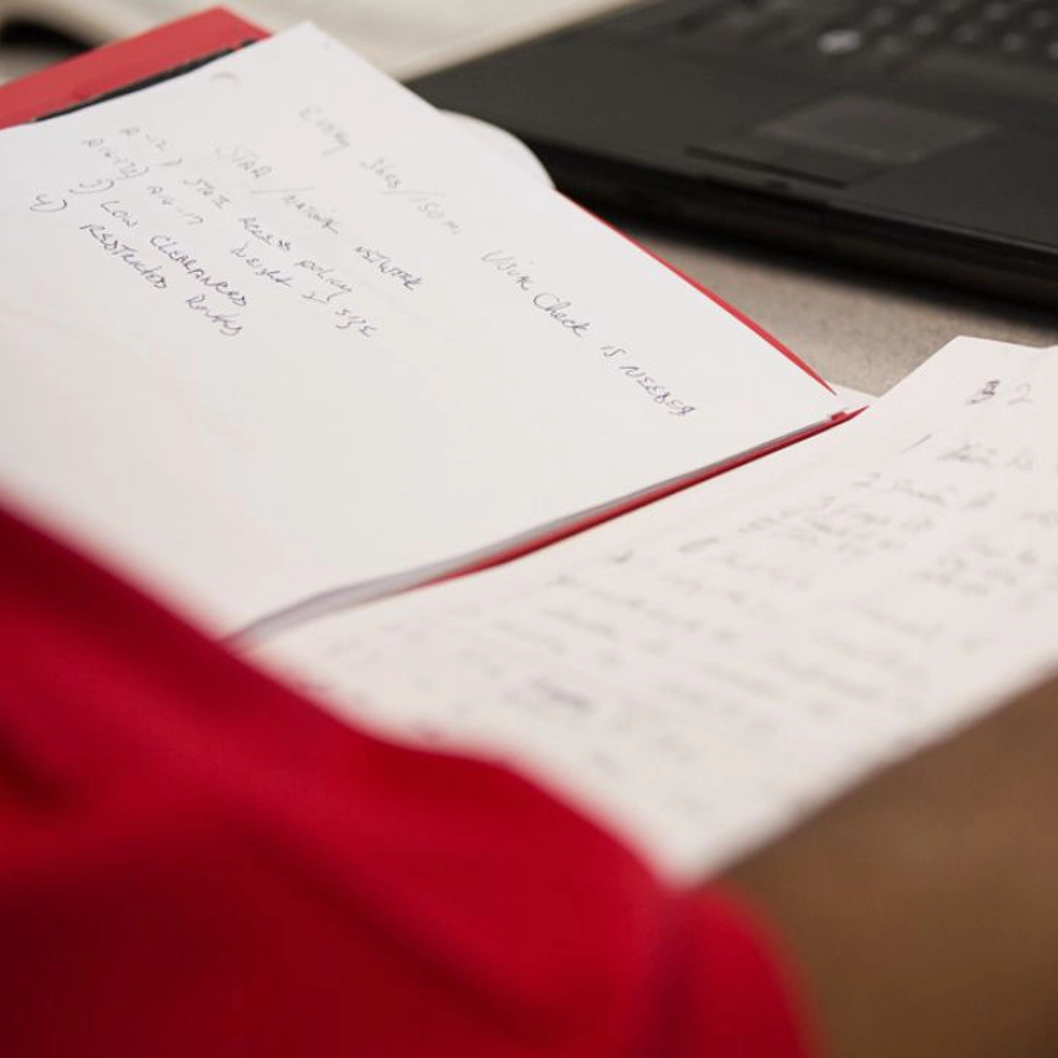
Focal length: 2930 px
(1) How far is the laptop touchpad near <873, 131> from point <562, 889>?
A. 22.5 cm
B. 41.0 cm
Solution: B
(2) The laptop touchpad near <873, 131> is how far from the camera?
A. 82.3 cm
B. 134.5 cm
Solution: A
(3) How far into the scene is point <654, 648>, counting from the camera?
A. 14.7 cm
B. 29.1 cm
C. 57.4 cm
Solution: C
(4) I'd like the distance from the camera to point <866, 637>.
A. 57.0 cm
B. 109.3 cm
C. 29.7 cm
D. 209.7 cm
Solution: A
(5) What depth does the camera see point <562, 889> at?
A. 74.4 cm
B. 45.2 cm
Solution: B
